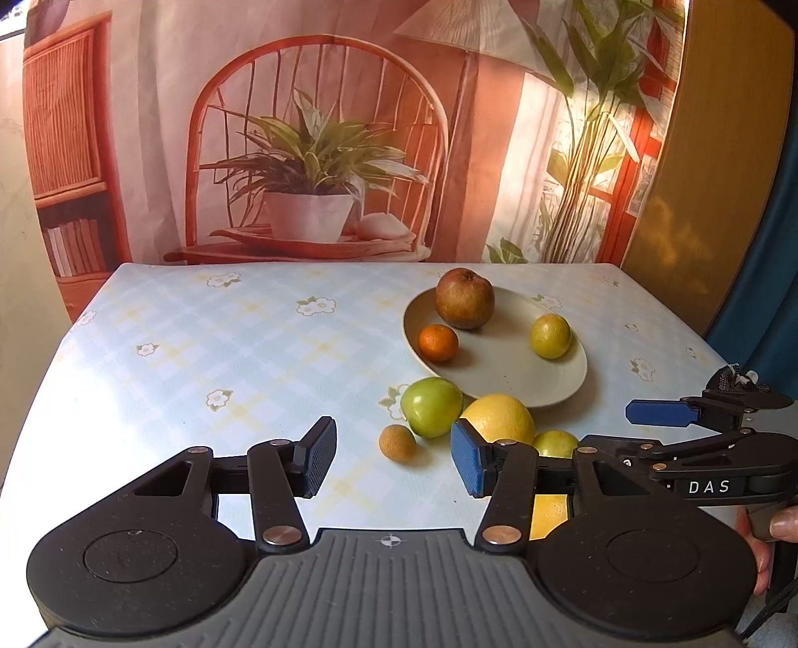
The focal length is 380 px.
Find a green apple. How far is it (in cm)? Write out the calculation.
Location: (432, 406)
Edge pixels: (413, 432), (446, 380)
Size in the image = sqrt((446 - 413)^2 + (432 - 380)^2) = 62 px
True size ≈ 4.5 cm
Depth = focal length * true size / size in the image = 380 * 4.5 / 62 = 27.6 cm
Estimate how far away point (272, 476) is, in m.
0.082
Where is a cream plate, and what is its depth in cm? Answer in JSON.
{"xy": [529, 384], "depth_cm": 34.2}
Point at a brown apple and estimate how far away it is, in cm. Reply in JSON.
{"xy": [465, 298], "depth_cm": 37.0}
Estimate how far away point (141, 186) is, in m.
0.455
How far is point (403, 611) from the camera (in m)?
0.043
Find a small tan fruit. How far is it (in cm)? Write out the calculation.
Location: (397, 442)
Edge pixels: (383, 429), (412, 459)
Size in the image = sqrt((412 - 383)^2 + (459 - 429)^2) = 42 px
True size ≈ 3.1 cm
Depth = focal length * true size / size in the image = 380 * 3.1 / 42 = 28.0 cm
